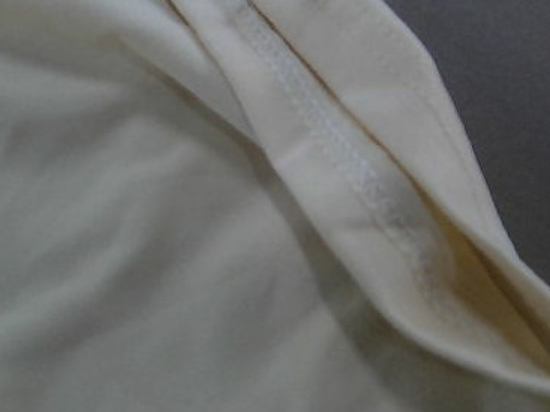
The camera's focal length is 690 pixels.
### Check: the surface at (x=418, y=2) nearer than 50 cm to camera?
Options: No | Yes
Yes

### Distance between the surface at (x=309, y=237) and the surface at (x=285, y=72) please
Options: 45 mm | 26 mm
45 mm

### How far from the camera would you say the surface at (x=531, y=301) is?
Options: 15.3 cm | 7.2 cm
15.3 cm

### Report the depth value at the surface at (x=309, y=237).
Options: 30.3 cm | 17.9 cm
17.9 cm

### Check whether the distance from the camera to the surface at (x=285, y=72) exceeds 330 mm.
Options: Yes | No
No

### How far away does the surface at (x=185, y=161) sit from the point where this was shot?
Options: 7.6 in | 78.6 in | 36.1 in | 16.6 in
7.6 in

